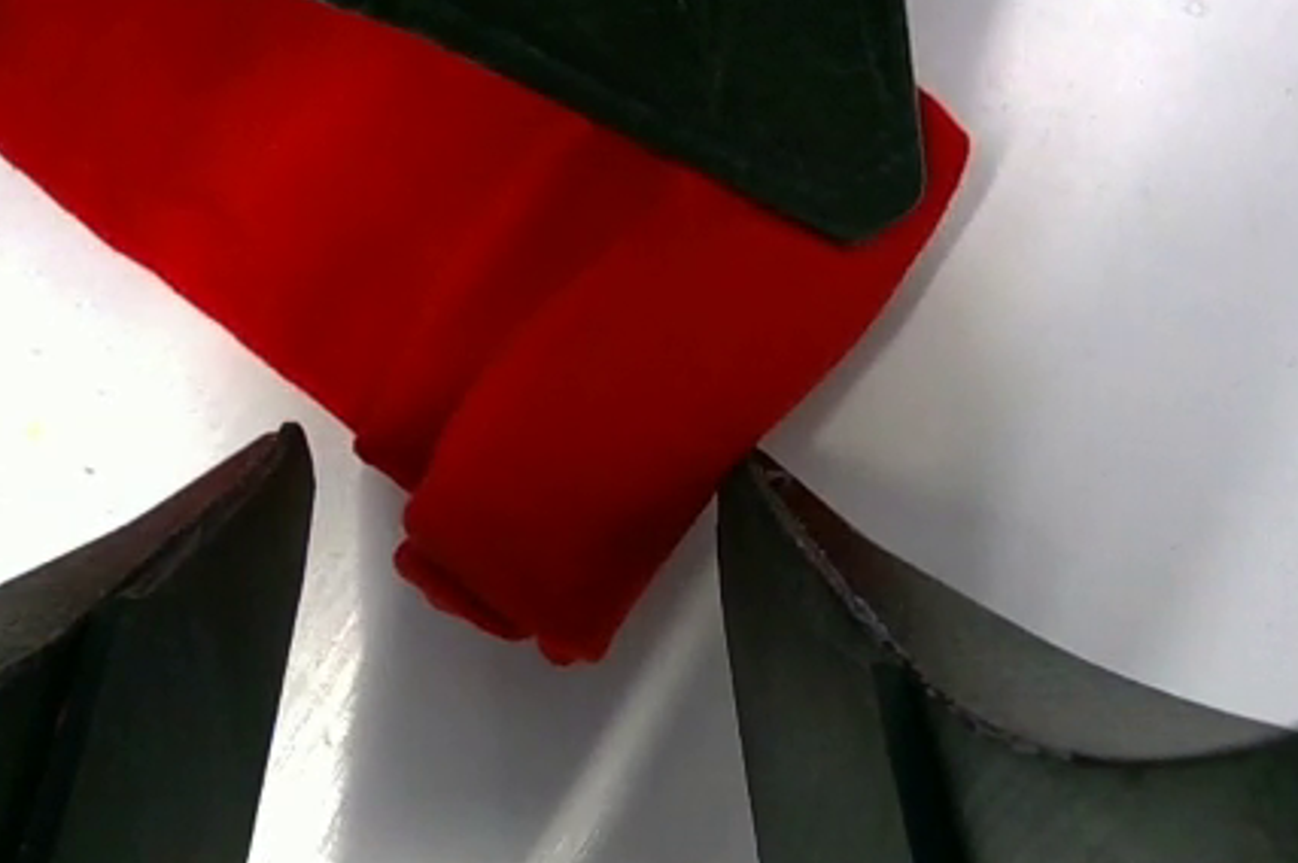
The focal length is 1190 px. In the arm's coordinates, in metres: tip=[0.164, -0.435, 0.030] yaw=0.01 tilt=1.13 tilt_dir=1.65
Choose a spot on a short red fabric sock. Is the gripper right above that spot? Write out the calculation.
Short red fabric sock: at (551, 326)
Going straight down, the gripper lands at: (510, 468)
Gap right in the picture: about 0.005 m
Gap up in the picture: about 0.017 m
Picture right, in the arm's axes = (cos(yaw), sin(yaw)) = (cos(0.01), sin(0.01)) = (1.000, 0.010)
Picture up, in the arm's axes = (-sin(yaw), cos(yaw)) = (-0.010, 1.000)
Move = gap right * picture right + gap up * picture up = 0.005 * (1.000, 0.010) + 0.017 * (-0.010, 1.000) = (0.005, 0.017) m
Target = tip + move = (0.164, -0.435) + (0.005, 0.017) = (0.169, -0.418) m
Distance to move = sqrt(0.005^2 + 0.017^2) = 0.018 m
Lined up (within 0.02 m)? 0.018 < 0.02, so yes
